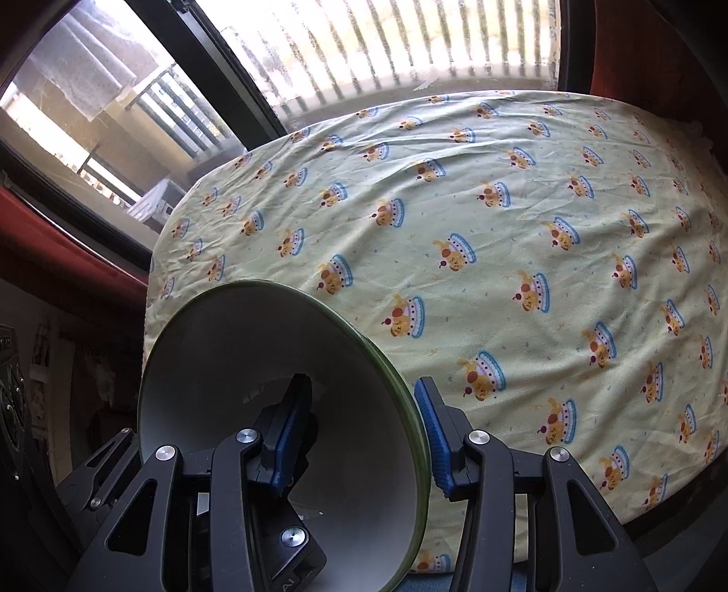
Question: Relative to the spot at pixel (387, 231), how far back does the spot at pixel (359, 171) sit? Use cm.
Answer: 4.3 centimeters

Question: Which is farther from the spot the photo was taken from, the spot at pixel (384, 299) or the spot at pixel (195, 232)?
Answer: The spot at pixel (195, 232)

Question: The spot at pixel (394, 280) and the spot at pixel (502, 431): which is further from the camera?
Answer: The spot at pixel (394, 280)

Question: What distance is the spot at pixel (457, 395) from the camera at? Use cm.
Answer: 20.4 centimeters

